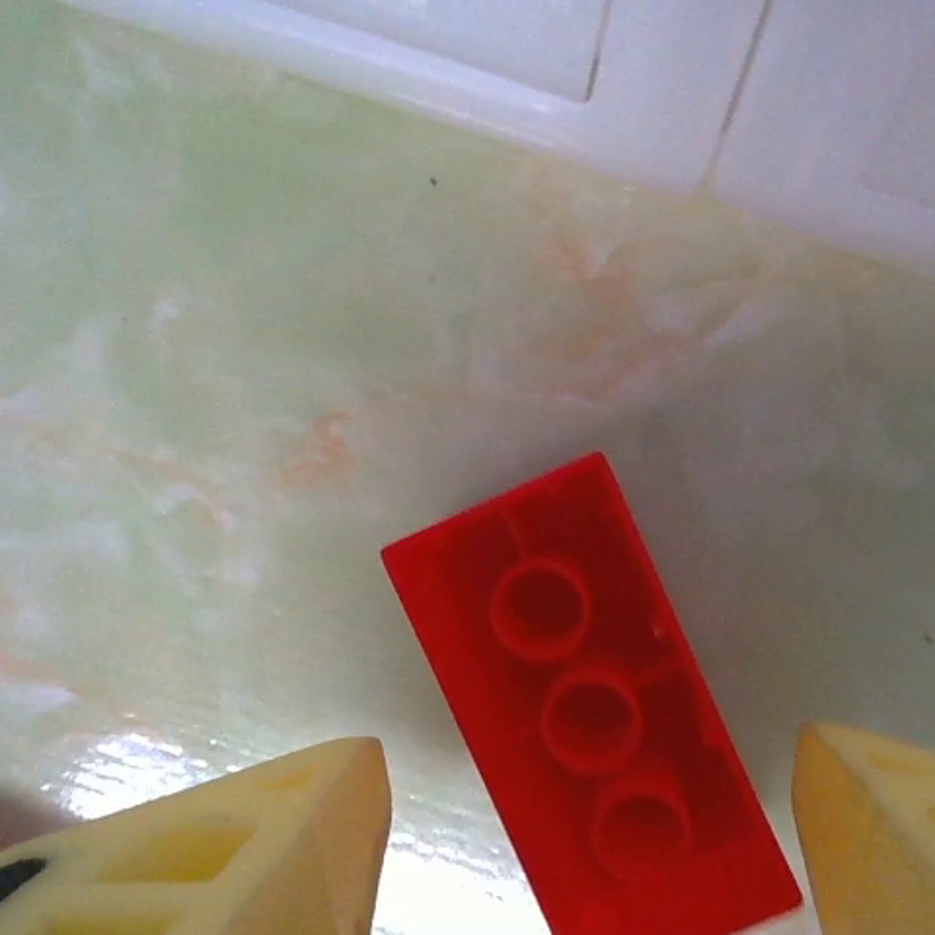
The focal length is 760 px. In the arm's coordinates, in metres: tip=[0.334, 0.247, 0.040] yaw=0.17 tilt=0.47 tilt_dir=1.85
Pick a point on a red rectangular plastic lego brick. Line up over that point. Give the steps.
Red rectangular plastic lego brick: pixel (581, 713)
Where the gripper would land: (593, 749)
Gap right in the image: about -0.001 m
Gap up in the image: about 0.004 m
Image right, in the arm's axes = (cos(yaw), sin(yaw)) = (cos(0.17), sin(0.17)) = (0.986, 0.169)
Image up, in the arm's axes = (-sin(yaw), cos(yaw)) = (-0.169, 0.986)
Move = gap right * image right + gap up * image up = -0.001 * (0.986, 0.169) + 0.004 * (-0.169, 0.986) = (-0.002, 0.004) m
New position = tip + move = (0.334, 0.247) + (-0.002, 0.004) = (0.332, 0.251) m
Distance to move = sqrt((-0.002)^2 + 0.004^2) = 0.004 m
Already lined up (within 0.02 m)? 0.004 < 0.02, so yes
